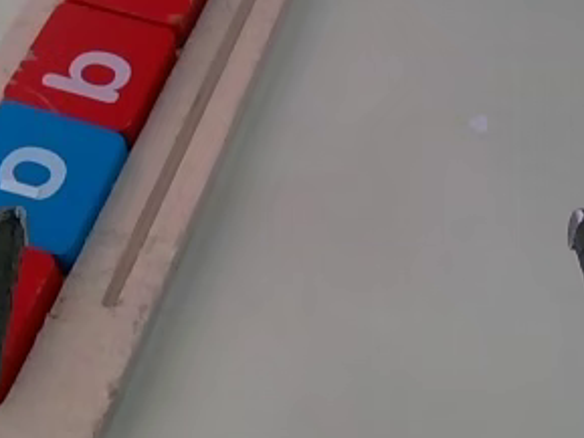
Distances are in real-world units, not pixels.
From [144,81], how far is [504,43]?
0.285 ft

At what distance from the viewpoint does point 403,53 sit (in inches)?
7.52

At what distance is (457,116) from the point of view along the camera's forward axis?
0.183 metres

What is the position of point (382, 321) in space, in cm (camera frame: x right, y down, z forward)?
(1.7, 2.0, 15.8)

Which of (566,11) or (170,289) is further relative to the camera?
(566,11)

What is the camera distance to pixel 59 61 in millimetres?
175

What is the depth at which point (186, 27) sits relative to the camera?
7.35 inches

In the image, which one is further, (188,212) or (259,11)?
(259,11)

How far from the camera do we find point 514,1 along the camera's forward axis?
201mm

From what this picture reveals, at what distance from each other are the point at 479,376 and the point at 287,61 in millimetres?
83

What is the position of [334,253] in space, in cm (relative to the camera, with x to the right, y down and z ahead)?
(0.8, 0.7, 16.4)

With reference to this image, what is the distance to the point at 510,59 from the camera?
19.2cm

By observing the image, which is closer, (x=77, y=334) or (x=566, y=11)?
(x=77, y=334)

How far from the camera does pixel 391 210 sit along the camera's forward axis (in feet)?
0.559

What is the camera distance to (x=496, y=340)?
158 millimetres

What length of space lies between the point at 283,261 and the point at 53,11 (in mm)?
81

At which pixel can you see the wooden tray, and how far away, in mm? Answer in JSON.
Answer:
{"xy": [199, 162], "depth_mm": 170}
